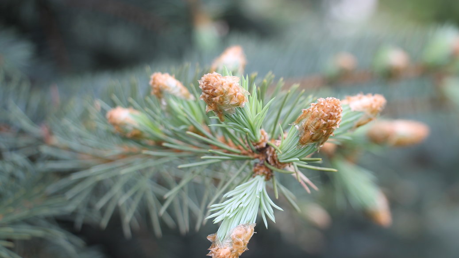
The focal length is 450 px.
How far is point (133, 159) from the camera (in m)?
0.13
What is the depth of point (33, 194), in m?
0.13
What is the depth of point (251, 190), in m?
0.10
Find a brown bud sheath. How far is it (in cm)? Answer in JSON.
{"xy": [398, 132], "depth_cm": 13.6}
